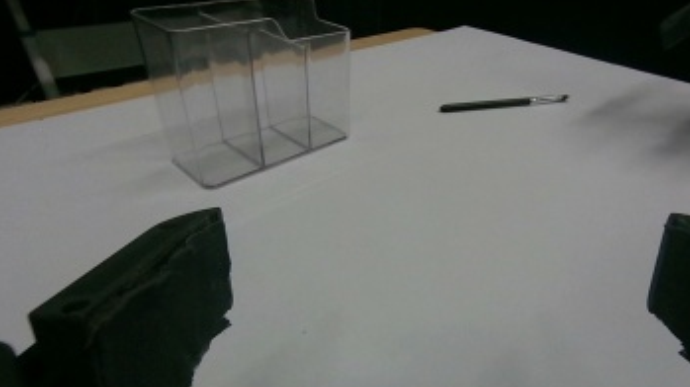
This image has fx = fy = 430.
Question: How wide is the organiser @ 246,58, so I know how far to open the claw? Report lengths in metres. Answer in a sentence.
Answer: The organiser @ 246,58 is approximately 0.135 m in width.

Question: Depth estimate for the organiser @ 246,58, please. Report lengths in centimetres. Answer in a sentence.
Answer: The depth of the organiser @ 246,58 is 26.1 cm.

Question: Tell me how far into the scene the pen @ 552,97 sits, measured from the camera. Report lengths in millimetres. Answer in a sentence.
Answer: The depth of the pen @ 552,97 is 468 mm.

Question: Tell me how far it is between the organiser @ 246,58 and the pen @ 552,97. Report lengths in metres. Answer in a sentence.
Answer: The organiser @ 246,58 and the pen @ 552,97 are 0.334 m apart.

